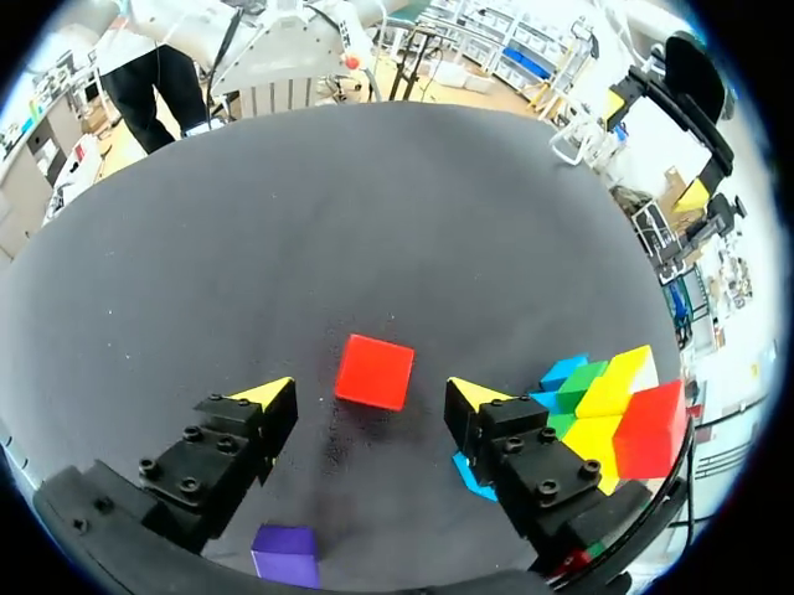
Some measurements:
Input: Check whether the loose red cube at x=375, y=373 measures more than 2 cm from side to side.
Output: yes
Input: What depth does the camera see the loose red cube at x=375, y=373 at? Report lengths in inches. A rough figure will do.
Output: 4 in from the camera.
